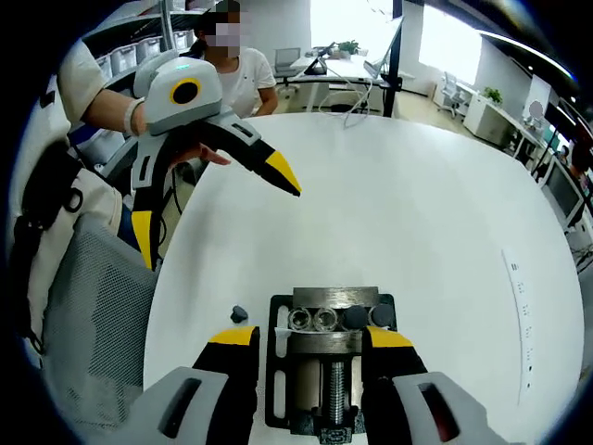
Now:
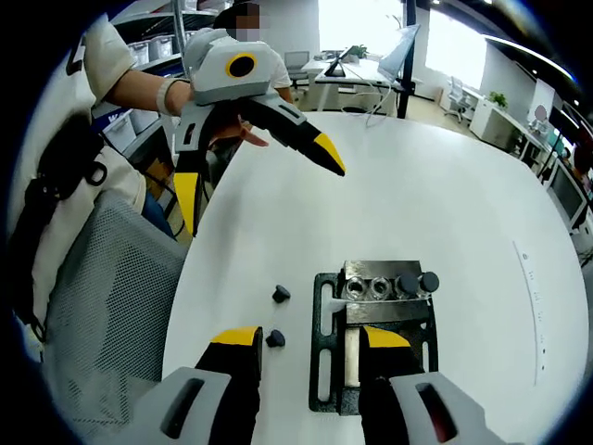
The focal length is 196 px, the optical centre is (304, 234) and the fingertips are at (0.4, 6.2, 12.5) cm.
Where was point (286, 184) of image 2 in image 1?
[256, 197]
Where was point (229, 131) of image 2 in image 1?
[187, 154]
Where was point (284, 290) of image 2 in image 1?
[241, 311]
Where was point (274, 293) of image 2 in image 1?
[232, 315]
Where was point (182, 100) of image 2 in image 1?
[143, 126]
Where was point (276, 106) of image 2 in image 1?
[229, 125]
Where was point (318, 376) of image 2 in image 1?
[273, 395]
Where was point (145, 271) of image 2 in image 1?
[122, 288]
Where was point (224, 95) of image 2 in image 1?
[175, 122]
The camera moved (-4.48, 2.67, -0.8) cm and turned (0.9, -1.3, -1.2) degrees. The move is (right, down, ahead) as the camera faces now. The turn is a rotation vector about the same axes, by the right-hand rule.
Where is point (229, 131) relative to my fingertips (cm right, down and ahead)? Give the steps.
Match in image 1: (187, 154)
Lens distortion: too large to triangulate
Estimated depth ≈ 19.1 cm
Right of the camera ≈ -8.7 cm
Down from the camera ≈ -11.9 cm
From the fingertips = (right, down, depth) - fingertips = (-8.7, -11.9, 19.1) - (0.4, 6.2, 12.5) = (-9.1, -18.1, 6.6) cm
Would the fingertips close on that exact spot? no
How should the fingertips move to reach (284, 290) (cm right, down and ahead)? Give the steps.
Match in image 1: (241, 311)
Lens distortion: too large to triangulate
Estimated depth ≈ 20.5 cm
Right of the camera ≈ -2.2 cm
Down from the camera ≈ 6.1 cm
From the fingertips = (right, down, depth) - fingertips = (-2.2, 6.1, 20.5) - (0.4, 6.2, 12.5) = (-2.6, -0.1, 8.0) cm
Would the fingertips close on that exact spot? no
